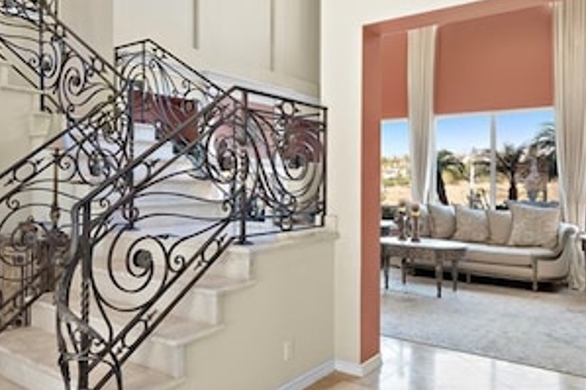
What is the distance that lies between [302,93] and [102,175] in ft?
16.1

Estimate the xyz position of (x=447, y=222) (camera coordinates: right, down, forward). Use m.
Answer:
(2.27, 0.40, 7.85)

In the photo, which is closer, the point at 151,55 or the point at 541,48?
the point at 151,55

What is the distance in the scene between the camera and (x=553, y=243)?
7.06m

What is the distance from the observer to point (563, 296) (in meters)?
6.62

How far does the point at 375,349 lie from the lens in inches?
158

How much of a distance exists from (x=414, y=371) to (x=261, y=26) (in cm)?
540

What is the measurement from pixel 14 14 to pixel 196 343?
11.5 feet

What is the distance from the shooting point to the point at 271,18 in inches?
302

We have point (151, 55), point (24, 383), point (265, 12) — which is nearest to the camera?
point (24, 383)

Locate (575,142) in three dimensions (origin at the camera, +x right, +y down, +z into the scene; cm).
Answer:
(385, -75, 740)

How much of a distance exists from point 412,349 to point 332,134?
2.03m

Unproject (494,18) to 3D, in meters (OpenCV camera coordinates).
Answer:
(3.03, -2.71, 7.97)

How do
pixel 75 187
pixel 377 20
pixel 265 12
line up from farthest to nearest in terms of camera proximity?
1. pixel 265 12
2. pixel 75 187
3. pixel 377 20

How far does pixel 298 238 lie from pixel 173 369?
128 cm

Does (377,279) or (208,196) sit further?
(208,196)

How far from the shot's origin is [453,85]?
8.48m

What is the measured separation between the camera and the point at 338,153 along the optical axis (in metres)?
3.89

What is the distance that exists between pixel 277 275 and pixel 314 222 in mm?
807

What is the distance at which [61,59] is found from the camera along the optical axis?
15.0 ft

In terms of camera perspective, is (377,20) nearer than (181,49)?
Yes

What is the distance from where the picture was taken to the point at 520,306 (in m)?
6.04

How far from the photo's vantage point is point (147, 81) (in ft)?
17.4
